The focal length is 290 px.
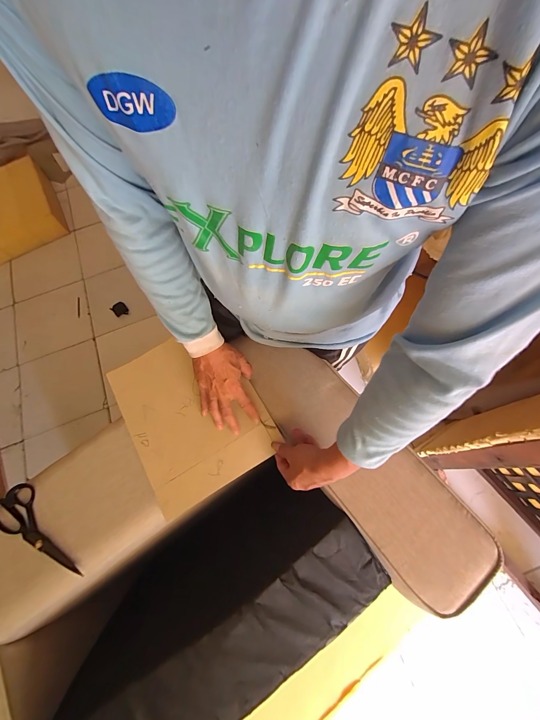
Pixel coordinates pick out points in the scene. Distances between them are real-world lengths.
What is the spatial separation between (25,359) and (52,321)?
0.223m

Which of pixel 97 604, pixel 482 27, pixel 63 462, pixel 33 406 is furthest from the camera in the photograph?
pixel 33 406

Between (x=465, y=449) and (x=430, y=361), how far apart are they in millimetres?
666

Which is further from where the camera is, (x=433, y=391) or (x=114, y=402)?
(x=114, y=402)

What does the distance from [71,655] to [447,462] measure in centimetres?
102.8

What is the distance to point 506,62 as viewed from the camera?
11.3 cm

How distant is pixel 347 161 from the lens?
0.164 meters

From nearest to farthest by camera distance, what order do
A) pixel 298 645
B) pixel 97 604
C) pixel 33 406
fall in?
pixel 298 645
pixel 97 604
pixel 33 406

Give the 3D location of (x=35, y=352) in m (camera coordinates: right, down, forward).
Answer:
(-1.160, -0.039, 1.451)

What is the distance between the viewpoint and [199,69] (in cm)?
15.5

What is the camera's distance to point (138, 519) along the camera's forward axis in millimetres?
531

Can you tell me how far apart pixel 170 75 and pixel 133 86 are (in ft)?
0.092

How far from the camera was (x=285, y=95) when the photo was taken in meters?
0.148

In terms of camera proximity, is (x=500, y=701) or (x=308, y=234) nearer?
(x=308, y=234)

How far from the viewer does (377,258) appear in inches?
9.58

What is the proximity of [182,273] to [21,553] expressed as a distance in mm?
568

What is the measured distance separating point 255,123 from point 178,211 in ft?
0.384

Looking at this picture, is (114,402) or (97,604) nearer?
(97,604)

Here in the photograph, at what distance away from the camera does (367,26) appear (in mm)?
118

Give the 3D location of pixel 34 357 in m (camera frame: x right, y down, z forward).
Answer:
(-1.154, -0.014, 1.440)

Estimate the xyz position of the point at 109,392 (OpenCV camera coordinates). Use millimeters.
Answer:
(-751, 151, 1370)

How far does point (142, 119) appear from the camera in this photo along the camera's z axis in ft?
0.617

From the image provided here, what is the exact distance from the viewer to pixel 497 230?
172 mm
